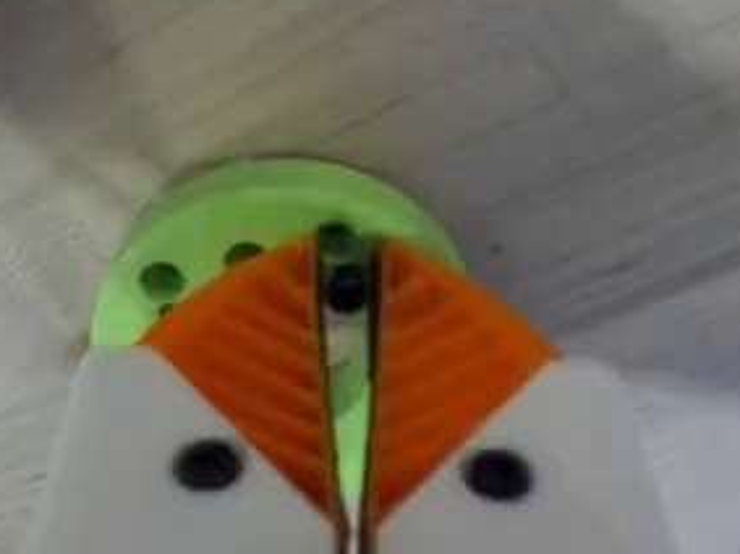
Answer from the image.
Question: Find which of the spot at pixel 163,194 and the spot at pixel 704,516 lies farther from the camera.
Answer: the spot at pixel 704,516

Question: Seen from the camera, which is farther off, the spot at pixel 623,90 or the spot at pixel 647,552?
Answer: the spot at pixel 623,90

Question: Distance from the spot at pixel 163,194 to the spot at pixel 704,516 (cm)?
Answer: 17.3 cm

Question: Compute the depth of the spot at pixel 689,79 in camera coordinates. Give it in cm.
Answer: 20.5 cm

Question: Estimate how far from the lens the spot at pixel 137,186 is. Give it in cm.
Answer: 21.6 cm

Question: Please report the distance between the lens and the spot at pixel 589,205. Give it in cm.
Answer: 22.1 cm

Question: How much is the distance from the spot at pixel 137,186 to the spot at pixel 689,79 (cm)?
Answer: 12.4 cm

